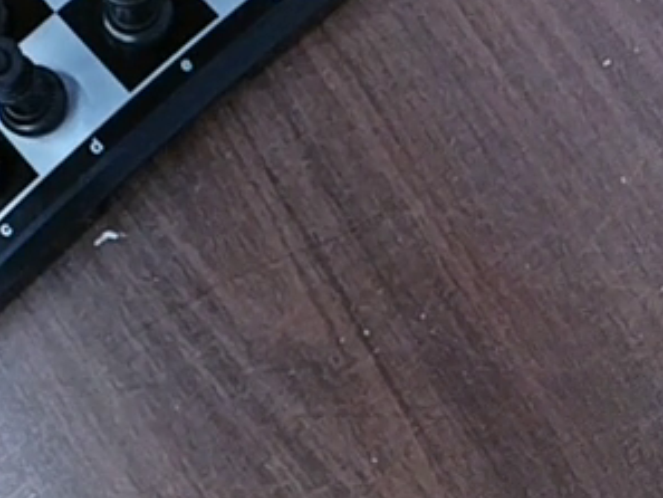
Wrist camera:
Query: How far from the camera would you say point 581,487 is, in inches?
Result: Point 581,487 sits about 8.5 in away.
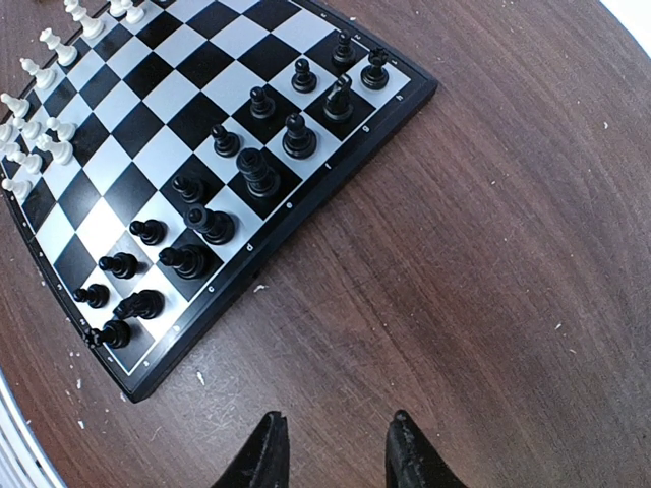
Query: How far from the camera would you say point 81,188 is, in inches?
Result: Point 81,188 sits about 7.5 in away.
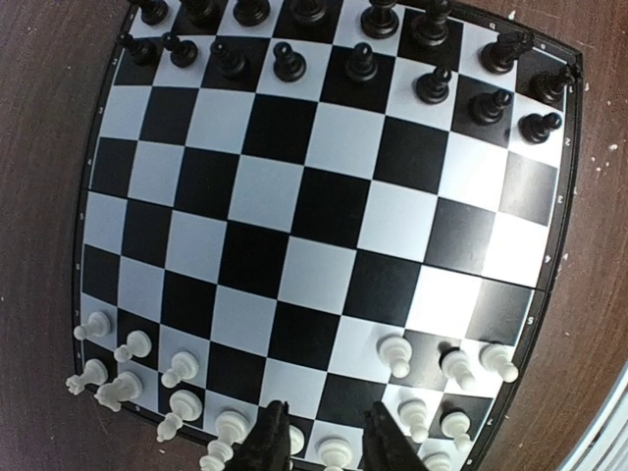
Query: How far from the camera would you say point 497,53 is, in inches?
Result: Point 497,53 sits about 4.9 in away.
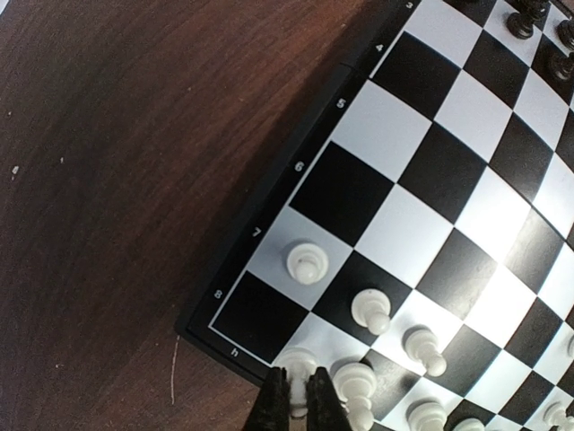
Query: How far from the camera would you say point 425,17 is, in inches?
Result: Point 425,17 sits about 4.4 in away.
